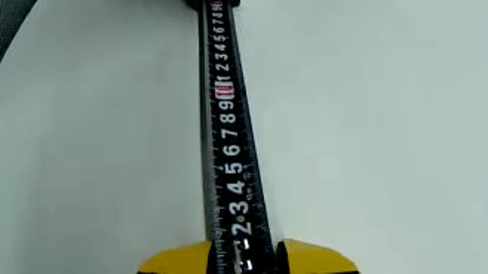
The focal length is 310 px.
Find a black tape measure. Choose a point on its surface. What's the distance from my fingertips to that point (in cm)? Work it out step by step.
Where the fingertips would meet: at (260, 238), depth ≈ 12.5 cm
Black tape measure: at (244, 248), depth ≈ 11.1 cm
Ahead = object depth - fingertip depth = 11.1 - 12.5 = -1.4 cm
Right of the fingertips ≈ -0.7 cm
Down from the fingertips ≈ -0.3 cm
Total distance = √(ahead² + right² + down²) = √((-1.4)² + (-0.7)² + (-0.3)²) = 1.6 cm
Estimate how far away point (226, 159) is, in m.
0.142
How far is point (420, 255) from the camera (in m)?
0.120
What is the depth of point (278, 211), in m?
0.140
